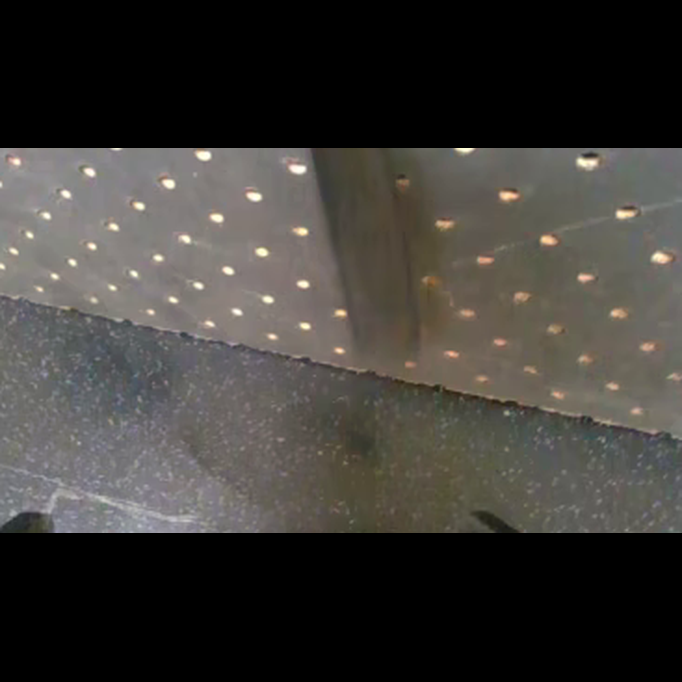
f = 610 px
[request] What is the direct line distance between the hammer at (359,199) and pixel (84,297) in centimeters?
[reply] 14.2
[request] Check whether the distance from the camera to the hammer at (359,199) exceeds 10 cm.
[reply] Yes.
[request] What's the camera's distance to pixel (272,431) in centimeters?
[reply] 23.4
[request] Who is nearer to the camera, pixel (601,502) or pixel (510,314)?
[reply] pixel (510,314)
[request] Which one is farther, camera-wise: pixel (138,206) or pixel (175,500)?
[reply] pixel (175,500)
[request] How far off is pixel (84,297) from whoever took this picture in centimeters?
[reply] 24.2
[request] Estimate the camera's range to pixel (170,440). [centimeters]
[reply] 23.4
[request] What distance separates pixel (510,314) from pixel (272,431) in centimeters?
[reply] 9.9
